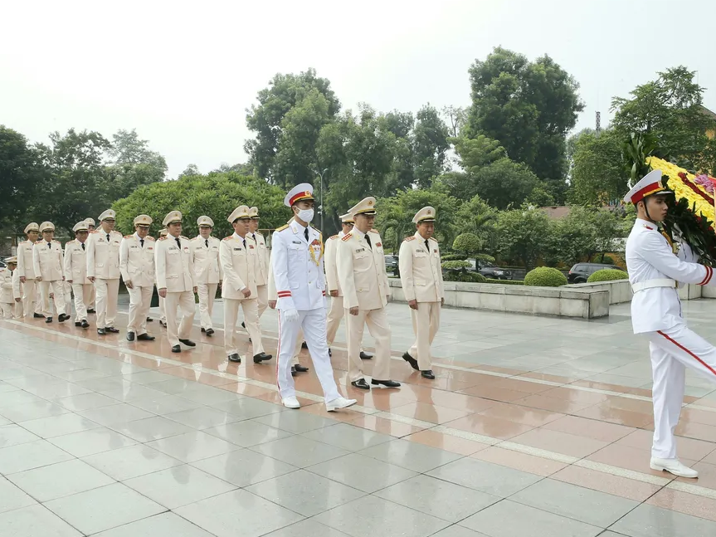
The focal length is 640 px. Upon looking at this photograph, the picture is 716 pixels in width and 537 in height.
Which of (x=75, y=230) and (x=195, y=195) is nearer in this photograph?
(x=75, y=230)

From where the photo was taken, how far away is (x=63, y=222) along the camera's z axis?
3846 cm

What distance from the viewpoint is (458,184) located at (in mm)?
40434

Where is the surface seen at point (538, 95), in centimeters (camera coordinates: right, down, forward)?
(1353, -1291, 4668)

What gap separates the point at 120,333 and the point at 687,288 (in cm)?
1251

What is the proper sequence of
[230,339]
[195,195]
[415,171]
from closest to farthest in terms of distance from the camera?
[230,339] → [195,195] → [415,171]

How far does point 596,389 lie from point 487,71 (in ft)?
146

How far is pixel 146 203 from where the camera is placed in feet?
77.8

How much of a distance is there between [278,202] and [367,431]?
69.1 ft

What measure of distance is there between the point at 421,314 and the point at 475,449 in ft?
7.92

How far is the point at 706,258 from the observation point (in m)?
4.28

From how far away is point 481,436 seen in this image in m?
4.76

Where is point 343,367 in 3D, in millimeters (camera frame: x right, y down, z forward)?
(-163, 1189, 7724)

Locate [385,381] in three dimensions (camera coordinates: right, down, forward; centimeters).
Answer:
(28, 112, 635)

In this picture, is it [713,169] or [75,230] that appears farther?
[713,169]

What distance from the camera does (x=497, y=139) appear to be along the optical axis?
46382 mm

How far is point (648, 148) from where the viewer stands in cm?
453

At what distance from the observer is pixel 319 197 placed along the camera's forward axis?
44.5m

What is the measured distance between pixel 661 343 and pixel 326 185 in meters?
39.1

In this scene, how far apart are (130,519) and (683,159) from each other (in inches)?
1368

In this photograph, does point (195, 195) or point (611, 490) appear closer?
point (611, 490)

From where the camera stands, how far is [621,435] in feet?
15.4

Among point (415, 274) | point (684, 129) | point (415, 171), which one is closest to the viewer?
point (415, 274)
